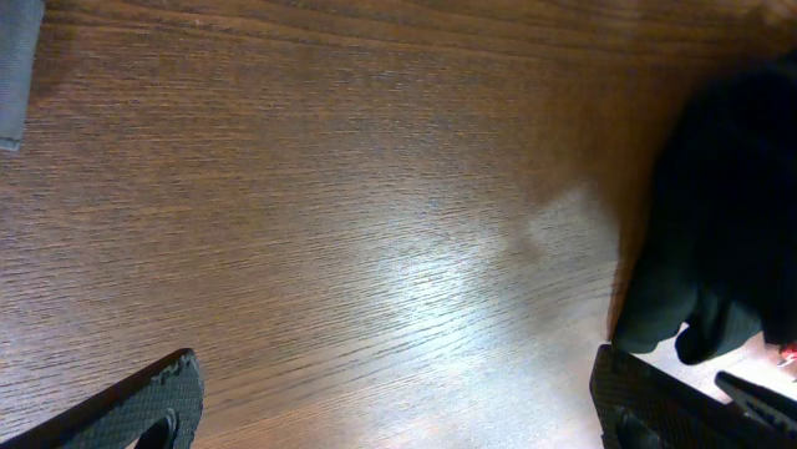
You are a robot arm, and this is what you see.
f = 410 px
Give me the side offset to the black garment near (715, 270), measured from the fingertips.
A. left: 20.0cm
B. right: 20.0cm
B

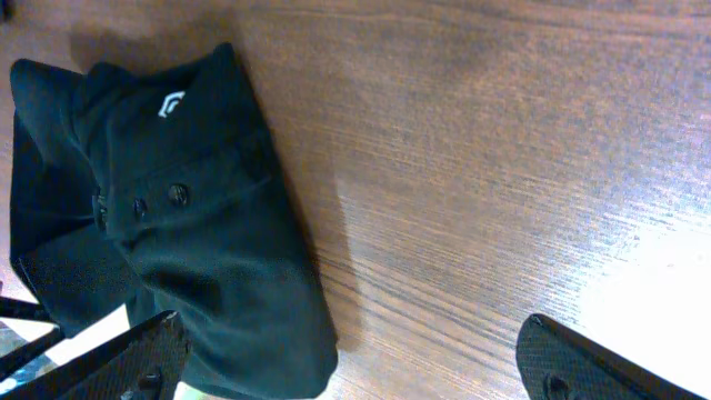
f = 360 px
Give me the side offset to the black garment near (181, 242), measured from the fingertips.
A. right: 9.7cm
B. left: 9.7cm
B

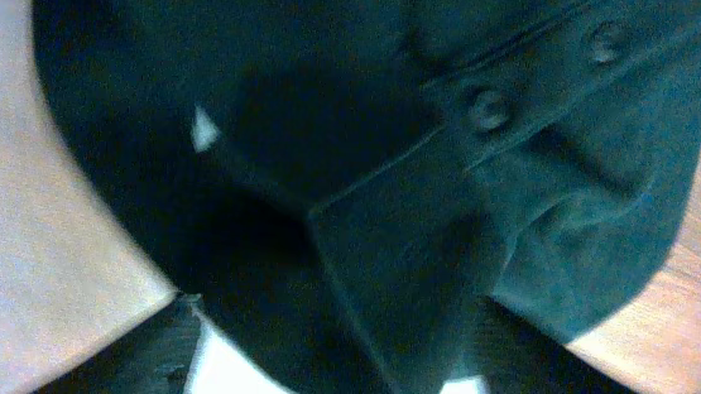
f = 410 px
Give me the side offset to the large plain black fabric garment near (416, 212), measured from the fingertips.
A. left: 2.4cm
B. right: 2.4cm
B

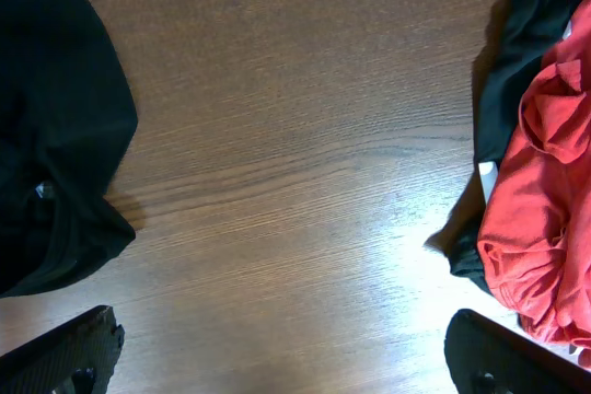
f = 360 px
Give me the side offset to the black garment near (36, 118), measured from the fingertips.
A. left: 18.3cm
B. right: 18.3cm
A

